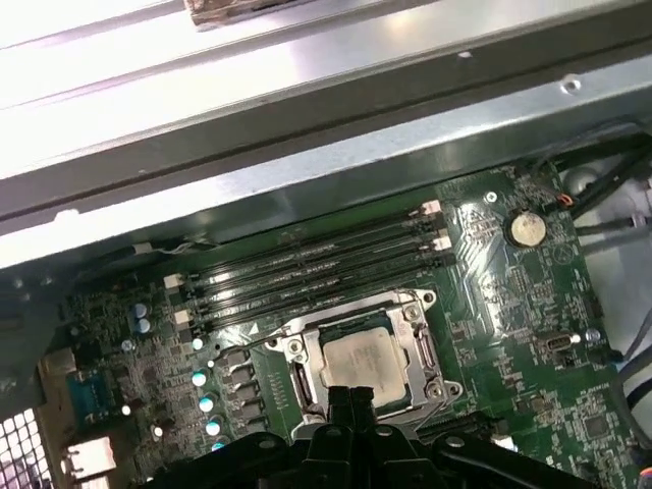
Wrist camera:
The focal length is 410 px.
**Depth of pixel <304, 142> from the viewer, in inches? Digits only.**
3.5

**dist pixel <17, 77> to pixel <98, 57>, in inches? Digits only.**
2.1

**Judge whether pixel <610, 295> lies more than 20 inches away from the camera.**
No.

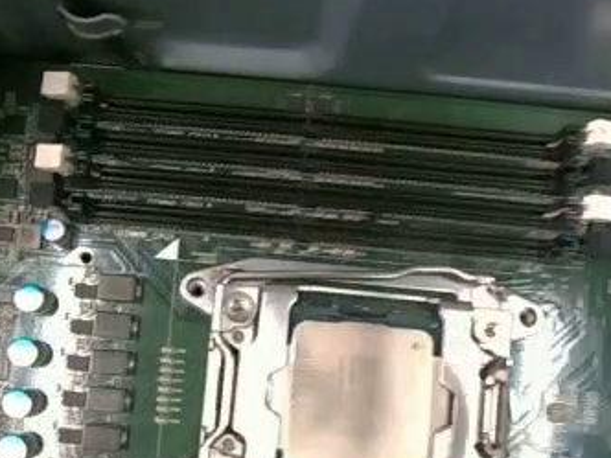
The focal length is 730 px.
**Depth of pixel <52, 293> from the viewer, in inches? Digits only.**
7.9

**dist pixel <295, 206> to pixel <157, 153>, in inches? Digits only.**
1.6

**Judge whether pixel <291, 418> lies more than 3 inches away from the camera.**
Yes.

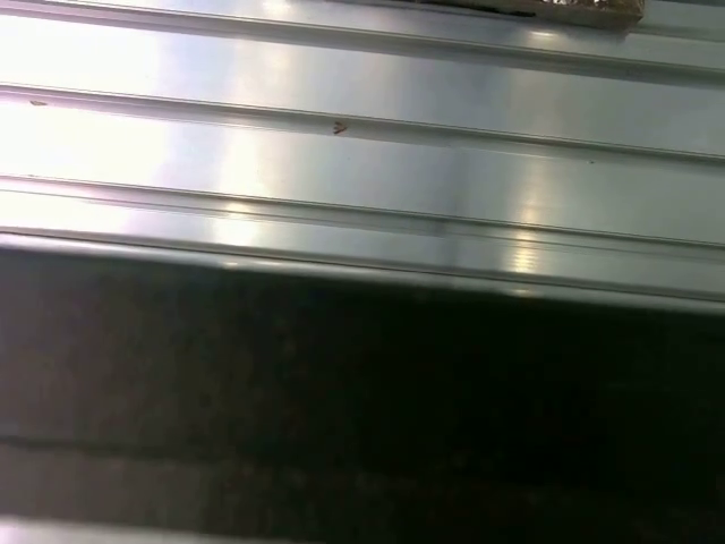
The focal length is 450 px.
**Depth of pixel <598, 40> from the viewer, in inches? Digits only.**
7.9

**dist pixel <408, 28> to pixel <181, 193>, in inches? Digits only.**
4.9

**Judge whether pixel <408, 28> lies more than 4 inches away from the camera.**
Yes.

